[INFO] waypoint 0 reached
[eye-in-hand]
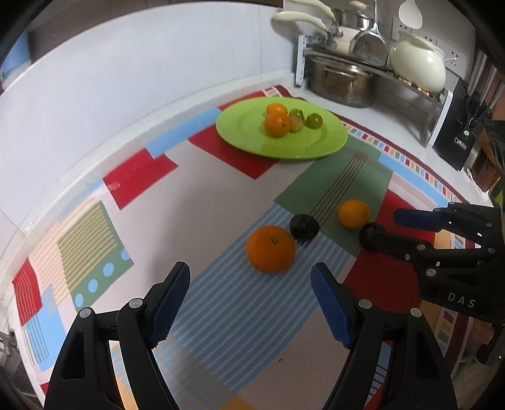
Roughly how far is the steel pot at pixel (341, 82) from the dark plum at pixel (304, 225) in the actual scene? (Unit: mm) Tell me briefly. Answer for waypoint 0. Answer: My estimate is 409 millimetres.
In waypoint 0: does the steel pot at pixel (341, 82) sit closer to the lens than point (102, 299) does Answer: No
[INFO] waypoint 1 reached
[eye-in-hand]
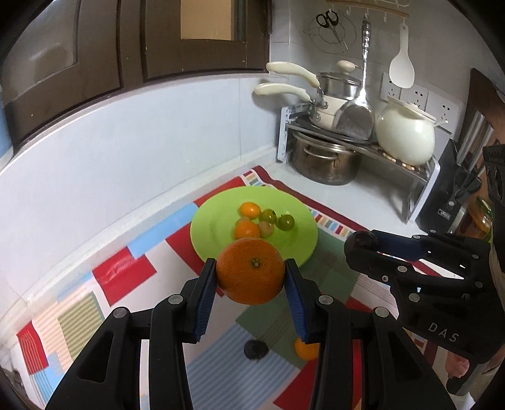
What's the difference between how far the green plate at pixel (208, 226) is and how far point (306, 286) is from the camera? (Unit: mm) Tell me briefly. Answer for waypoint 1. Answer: My estimate is 245 millimetres.
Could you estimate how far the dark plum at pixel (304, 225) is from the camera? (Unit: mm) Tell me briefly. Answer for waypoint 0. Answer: I'd estimate 170 millimetres.
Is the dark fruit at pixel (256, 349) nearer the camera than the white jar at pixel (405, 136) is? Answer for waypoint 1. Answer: Yes
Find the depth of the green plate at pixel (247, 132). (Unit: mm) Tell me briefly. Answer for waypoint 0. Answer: Looks like 290 millimetres.
